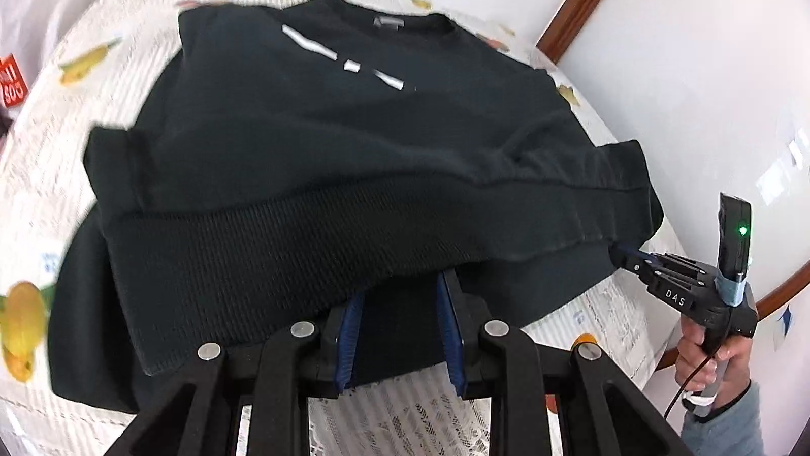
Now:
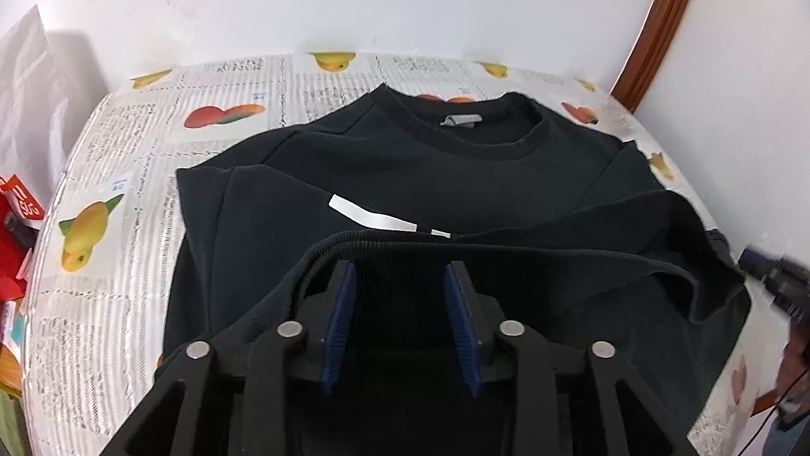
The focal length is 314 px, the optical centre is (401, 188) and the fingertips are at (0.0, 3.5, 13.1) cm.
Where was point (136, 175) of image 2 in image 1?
[133, 29]
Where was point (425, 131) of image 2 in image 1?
[357, 20]
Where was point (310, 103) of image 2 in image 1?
[267, 3]
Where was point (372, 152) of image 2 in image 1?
[314, 24]
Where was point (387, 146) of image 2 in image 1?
[326, 23]
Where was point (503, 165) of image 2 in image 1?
[414, 50]
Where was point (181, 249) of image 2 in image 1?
[165, 65]
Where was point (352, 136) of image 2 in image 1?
[299, 15]
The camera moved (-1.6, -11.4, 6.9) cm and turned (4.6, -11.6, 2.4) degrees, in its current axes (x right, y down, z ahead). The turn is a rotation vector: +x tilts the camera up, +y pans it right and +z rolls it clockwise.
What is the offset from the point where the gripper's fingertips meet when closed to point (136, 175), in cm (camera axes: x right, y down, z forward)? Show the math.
Match in image 1: (133, 29)
Lens distortion: too large to triangulate
Depth by eye ~ 18.6 cm
Right of the camera ~ -21.4 cm
Down from the camera ~ -1.1 cm
From the fingertips = (right, down, depth) - fingertips = (-21.4, -1.1, 18.6) - (0.0, 3.5, 13.1) = (-21.4, -4.6, 5.5) cm
Between the fingers? no
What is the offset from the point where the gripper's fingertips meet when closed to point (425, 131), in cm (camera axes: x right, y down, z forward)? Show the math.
Match in image 1: (357, 20)
Lens distortion: too large to triangulate
Depth by eye ~ 26.0 cm
Right of the camera = (x - centre x) * depth / focal length = (425 - 401) * 26.0 / 314 = 2.0 cm
Down from the camera = (y - centre y) * depth / focal length = (131 - 188) * 26.0 / 314 = -4.7 cm
From the fingertips = (right, down, depth) - fingertips = (2.0, -4.7, 26.0) - (0.0, 3.5, 13.1) = (2.0, -8.2, 12.9) cm
Between the fingers? no
